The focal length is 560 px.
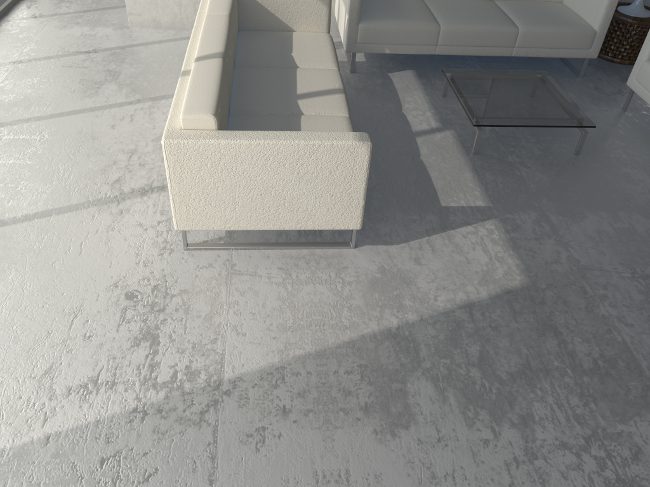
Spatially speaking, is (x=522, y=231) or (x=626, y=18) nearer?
(x=522, y=231)

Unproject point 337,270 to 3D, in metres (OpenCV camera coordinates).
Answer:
(0.05, 0.12, 2.48)

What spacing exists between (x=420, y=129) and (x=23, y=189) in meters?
2.25

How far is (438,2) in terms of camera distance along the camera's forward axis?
425 cm

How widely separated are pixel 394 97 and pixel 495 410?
7.97 ft

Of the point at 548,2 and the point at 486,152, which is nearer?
the point at 486,152

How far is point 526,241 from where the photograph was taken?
8.88 ft

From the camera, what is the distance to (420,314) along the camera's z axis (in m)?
2.30

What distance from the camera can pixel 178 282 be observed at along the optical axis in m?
2.37

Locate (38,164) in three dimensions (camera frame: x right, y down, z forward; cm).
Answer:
(-151, -42, 298)

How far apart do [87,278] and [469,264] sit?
1.66 meters

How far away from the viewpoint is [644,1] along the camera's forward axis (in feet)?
15.6

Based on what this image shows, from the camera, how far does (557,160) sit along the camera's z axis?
330 centimetres

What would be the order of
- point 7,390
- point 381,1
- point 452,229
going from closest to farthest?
point 7,390 < point 452,229 < point 381,1

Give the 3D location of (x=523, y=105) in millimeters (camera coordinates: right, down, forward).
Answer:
(1204, -835, 3405)

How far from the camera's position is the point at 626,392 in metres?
2.06

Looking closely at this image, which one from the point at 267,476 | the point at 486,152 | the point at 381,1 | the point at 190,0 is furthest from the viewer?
the point at 190,0

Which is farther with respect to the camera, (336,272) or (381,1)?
(381,1)

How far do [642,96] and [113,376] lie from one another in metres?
3.55

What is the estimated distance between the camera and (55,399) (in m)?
1.91

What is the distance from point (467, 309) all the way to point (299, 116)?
1.22 m

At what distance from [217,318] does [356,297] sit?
1.89 ft

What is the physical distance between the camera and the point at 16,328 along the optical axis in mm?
2133
